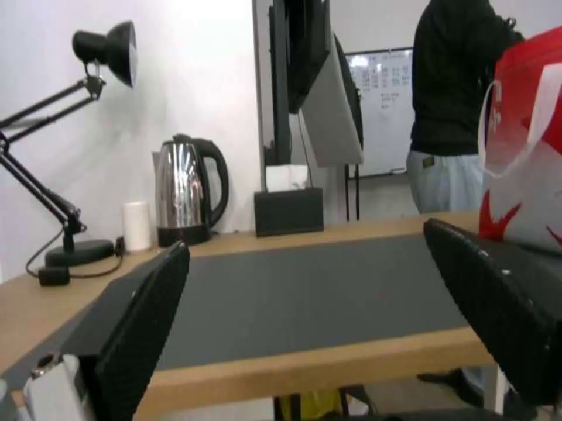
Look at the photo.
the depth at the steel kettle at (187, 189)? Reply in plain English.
757 mm.
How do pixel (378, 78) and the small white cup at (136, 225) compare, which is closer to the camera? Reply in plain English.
It's the small white cup at (136, 225).
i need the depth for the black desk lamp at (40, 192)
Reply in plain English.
The camera is 663 mm from the black desk lamp at (40, 192).
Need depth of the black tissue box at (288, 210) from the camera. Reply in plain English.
Maybe 804 mm.
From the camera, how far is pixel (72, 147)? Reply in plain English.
I'd estimate 872 mm.
